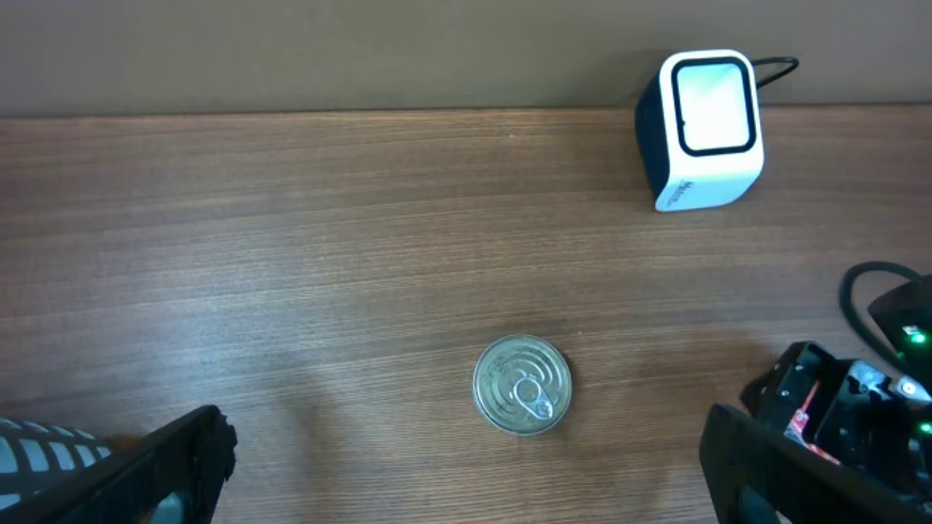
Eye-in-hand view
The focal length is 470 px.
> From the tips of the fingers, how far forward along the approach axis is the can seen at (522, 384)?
The approach-axis offset between the TCP and the can seen at (522, 384) is 21.1 cm.
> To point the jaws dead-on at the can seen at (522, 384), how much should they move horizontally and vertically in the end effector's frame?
To line the gripper up with the can seen at (522, 384) in its own frame, it should move 4.2 cm to the right and 17.0 cm down.
